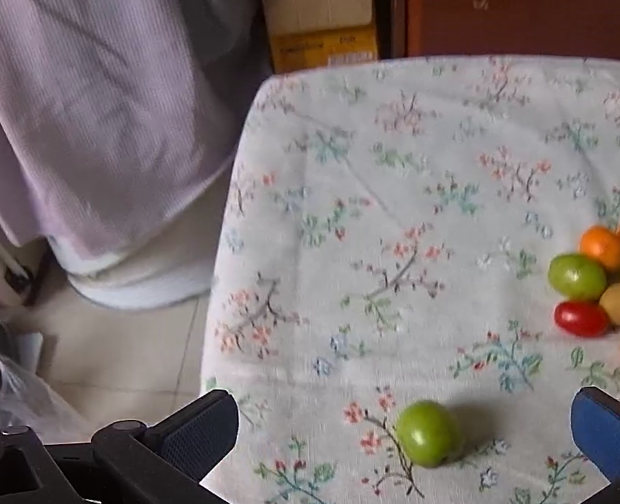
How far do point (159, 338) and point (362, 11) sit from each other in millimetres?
498

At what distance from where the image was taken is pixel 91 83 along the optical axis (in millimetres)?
493

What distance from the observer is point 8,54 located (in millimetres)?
442

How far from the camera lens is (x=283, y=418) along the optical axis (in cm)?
25.1

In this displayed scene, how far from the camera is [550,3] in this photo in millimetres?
384

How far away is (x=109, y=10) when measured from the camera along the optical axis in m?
0.451

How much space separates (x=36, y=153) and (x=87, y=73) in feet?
0.343

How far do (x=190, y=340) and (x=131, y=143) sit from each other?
277 millimetres

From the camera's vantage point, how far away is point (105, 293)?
72.6cm

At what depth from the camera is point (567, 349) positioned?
25.3 centimetres

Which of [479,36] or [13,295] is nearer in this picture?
[479,36]

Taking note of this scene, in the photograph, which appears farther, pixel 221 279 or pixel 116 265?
pixel 116 265

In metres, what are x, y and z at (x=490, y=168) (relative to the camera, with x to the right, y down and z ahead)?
(0.131, -0.062, 0.358)

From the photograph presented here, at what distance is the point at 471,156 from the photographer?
36.8 centimetres

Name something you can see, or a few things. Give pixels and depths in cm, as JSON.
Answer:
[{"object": "lone green fruit", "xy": [427, 432], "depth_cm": 21.4}]

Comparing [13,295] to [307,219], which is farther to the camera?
[13,295]

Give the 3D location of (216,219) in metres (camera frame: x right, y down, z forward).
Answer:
(-0.124, -0.043, 0.674)

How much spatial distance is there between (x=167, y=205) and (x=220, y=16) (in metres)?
0.232
